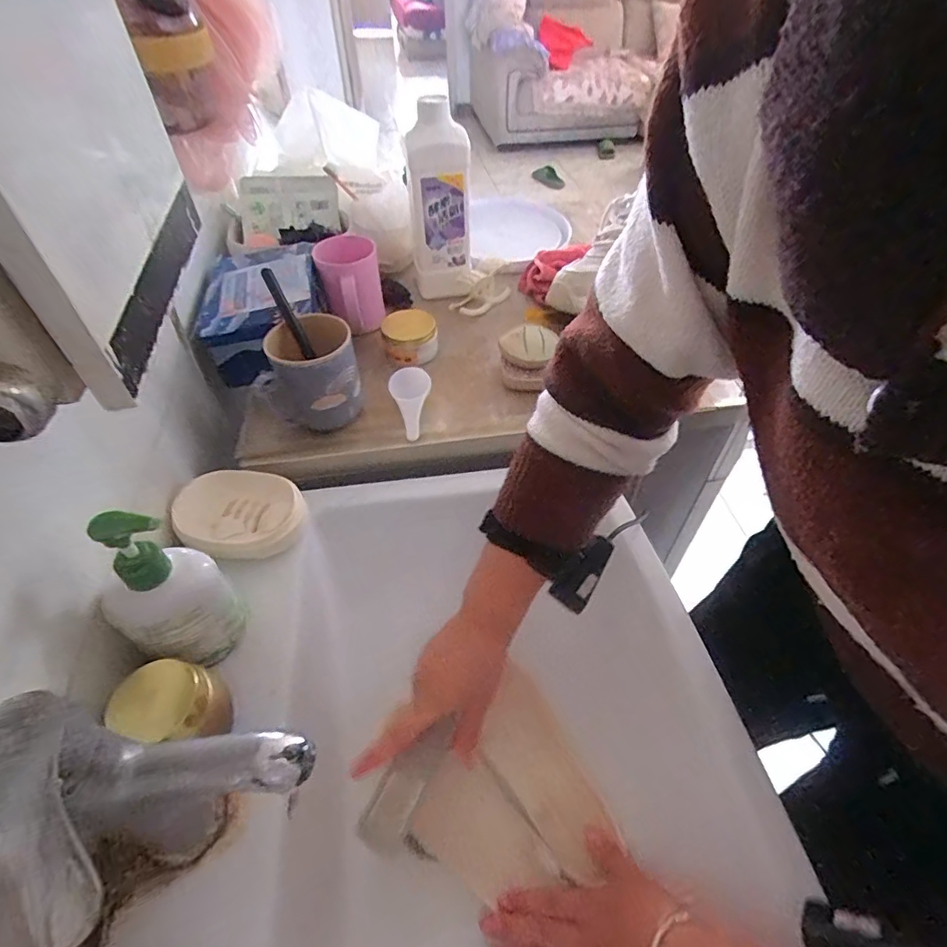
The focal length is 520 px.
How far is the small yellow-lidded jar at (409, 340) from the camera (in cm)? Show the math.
Endpoints: (410, 308), (409, 366)
Physical span ≈ 7.5 cm
Span in the image = √((410 − 409)² + (366 − 308)²) = 58 px
Depth = focal length × physical span / span in the image = 520 × 7.5 / 58 = 67.2 cm
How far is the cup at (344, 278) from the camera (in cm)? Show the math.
Endpoints: (337, 234), (366, 334)
Physical span ≈ 13.6 cm
Span in the image = √((366 − 337)² + (334 − 234)²) = 104 px
Depth = focal length × physical span / span in the image = 520 × 13.6 / 104 = 68.0 cm
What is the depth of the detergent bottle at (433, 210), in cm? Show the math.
Endpoints: (437, 95), (438, 299)
Physical span ≈ 27.6 cm
Span in the image = √((438 − 437)² + (299 − 95)²) = 204 px
Depth = focal length × physical span / span in the image = 520 × 27.6 / 204 = 70.4 cm
